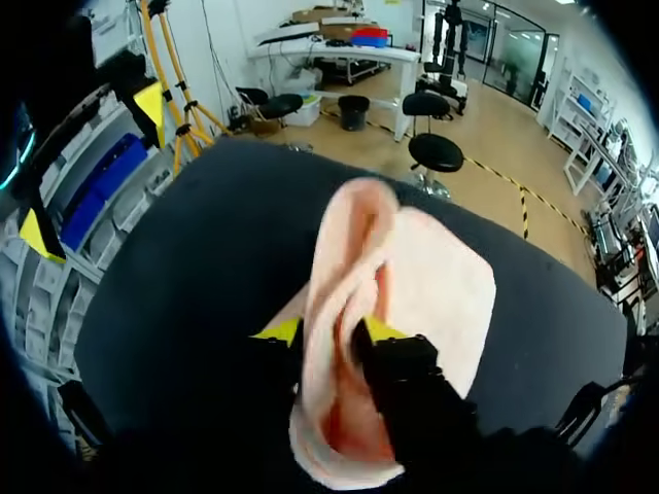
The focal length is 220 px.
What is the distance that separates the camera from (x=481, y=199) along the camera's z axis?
1204 millimetres

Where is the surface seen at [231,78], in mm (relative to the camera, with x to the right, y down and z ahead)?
(-919, -1473, 1339)

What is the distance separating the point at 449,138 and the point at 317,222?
1871 millimetres

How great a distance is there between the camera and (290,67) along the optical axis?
5.542ft

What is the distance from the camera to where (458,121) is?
5.605 ft

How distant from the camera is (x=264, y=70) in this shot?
1539 mm

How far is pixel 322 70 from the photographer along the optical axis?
198.7cm

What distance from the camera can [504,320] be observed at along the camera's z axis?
18.7cm

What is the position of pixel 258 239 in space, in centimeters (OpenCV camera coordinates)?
(-9.7, -0.7, 26.6)

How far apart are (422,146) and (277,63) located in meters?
1.802

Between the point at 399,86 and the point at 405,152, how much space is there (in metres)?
1.504

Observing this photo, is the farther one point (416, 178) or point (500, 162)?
point (500, 162)

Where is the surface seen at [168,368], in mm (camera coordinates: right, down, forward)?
(-212, 158, 180)

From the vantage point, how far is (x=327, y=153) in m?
1.447

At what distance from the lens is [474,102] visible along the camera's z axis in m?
2.008

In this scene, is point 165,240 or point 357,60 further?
point 357,60

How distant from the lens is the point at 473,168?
4.434ft

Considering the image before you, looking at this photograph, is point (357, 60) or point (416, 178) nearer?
point (416, 178)

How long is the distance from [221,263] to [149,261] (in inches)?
6.35

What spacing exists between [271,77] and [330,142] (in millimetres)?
1103

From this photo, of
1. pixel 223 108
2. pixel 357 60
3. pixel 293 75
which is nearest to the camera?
pixel 223 108

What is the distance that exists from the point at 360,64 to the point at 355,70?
164 millimetres

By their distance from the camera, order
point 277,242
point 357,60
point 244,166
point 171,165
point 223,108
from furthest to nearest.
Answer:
point 357,60 > point 223,108 > point 171,165 > point 244,166 > point 277,242
